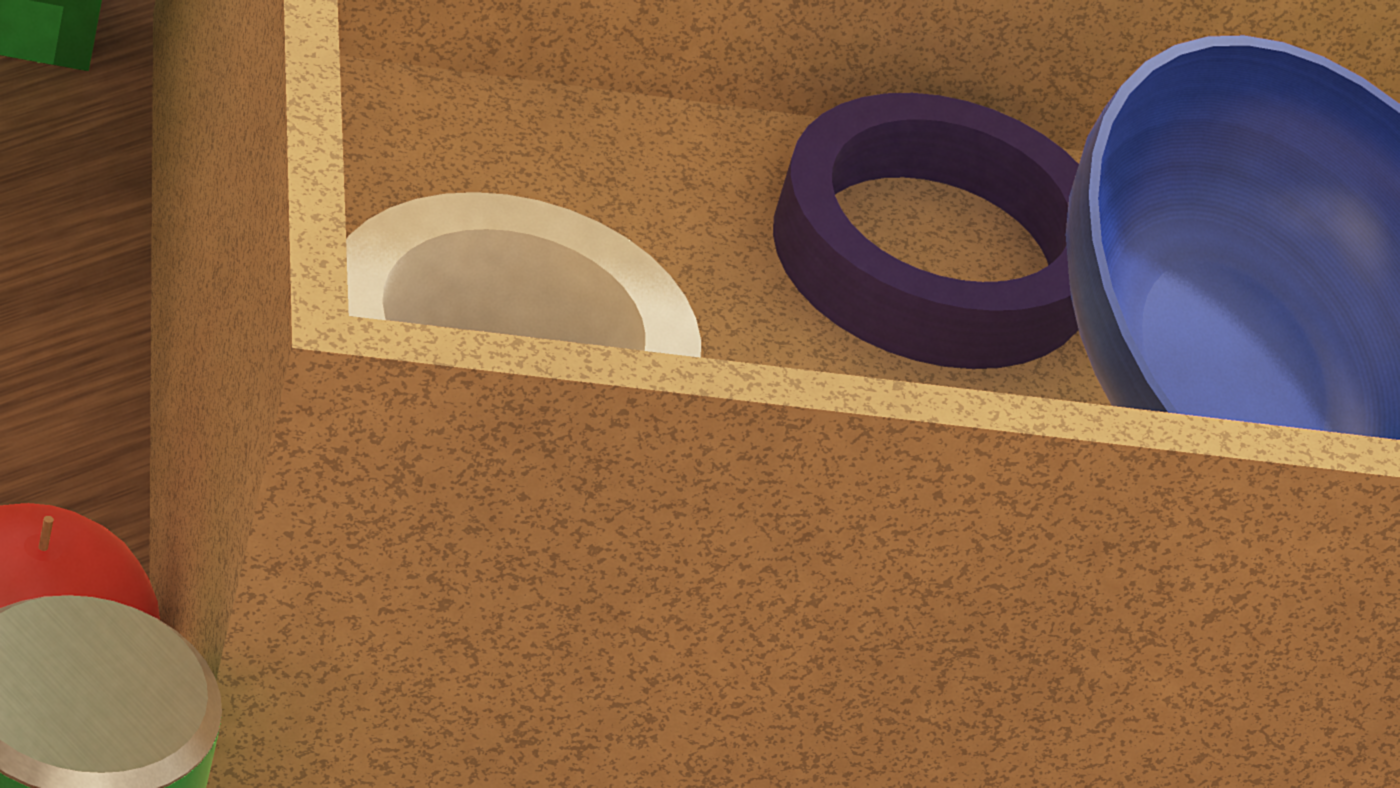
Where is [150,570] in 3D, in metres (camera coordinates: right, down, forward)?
(-0.151, 0.049, 1.423)

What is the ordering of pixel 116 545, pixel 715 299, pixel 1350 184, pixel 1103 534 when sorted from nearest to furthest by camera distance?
1. pixel 1103 534
2. pixel 116 545
3. pixel 1350 184
4. pixel 715 299

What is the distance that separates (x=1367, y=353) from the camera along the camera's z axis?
143.4cm

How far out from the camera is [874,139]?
1.608 m

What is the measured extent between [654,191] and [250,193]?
0.320 m

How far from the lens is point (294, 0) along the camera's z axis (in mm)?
1267

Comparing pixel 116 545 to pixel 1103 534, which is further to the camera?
pixel 116 545

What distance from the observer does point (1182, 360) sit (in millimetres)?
1396

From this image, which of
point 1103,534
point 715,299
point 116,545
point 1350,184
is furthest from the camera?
point 715,299

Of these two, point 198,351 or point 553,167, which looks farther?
point 553,167

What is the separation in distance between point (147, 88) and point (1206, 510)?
472 millimetres

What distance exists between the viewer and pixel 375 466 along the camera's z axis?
3.934 feet

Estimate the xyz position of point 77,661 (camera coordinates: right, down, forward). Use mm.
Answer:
(-147, 63, 1222)

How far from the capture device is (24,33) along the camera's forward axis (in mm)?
1570

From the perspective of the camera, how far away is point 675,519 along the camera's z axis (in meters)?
1.218

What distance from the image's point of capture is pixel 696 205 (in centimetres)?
159.3

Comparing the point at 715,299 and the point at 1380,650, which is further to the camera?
the point at 715,299

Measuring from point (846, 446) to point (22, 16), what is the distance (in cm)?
45.1

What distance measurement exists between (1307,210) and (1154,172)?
2.10 inches

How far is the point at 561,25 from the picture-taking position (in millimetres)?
1607

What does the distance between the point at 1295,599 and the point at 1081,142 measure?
42.5 centimetres

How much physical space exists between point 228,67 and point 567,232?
0.153m

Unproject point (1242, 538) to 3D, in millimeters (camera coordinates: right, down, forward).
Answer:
(130, 35, 1236)
